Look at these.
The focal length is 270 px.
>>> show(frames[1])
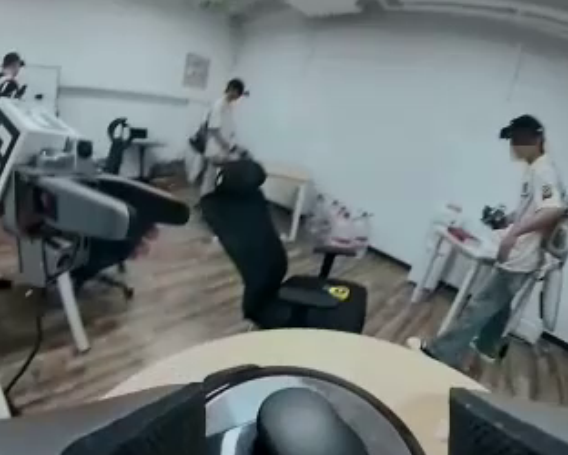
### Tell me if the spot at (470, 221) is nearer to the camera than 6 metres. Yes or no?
Yes

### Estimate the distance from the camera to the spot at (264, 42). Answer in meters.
4.20 metres

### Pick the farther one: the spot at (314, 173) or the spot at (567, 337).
The spot at (314, 173)

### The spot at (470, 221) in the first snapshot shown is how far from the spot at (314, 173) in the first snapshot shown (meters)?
2.09 metres

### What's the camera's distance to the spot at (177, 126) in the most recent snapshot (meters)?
4.61 metres

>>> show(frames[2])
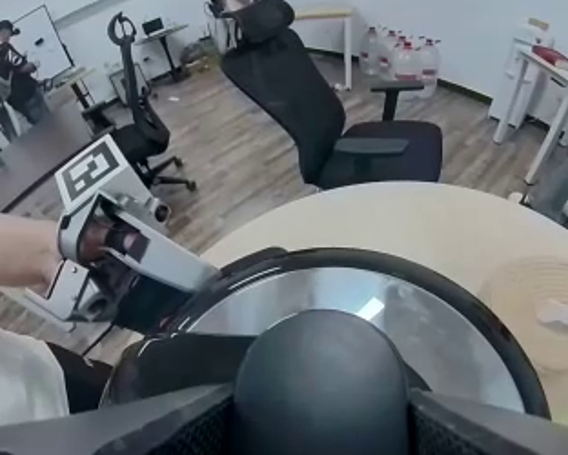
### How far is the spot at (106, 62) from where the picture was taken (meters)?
3.32 metres

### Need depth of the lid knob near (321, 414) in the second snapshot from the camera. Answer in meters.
0.08 metres

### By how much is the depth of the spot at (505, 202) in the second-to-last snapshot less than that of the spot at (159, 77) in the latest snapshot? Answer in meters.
2.01 metres

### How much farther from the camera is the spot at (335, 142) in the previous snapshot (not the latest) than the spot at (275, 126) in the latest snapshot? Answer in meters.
1.12 metres

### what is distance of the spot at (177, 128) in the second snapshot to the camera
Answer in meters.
2.71 metres

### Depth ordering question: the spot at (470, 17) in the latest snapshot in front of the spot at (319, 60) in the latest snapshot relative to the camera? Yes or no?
Yes

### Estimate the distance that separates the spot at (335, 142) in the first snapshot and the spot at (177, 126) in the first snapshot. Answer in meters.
2.84 metres

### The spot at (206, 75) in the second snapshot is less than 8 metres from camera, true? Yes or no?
Yes

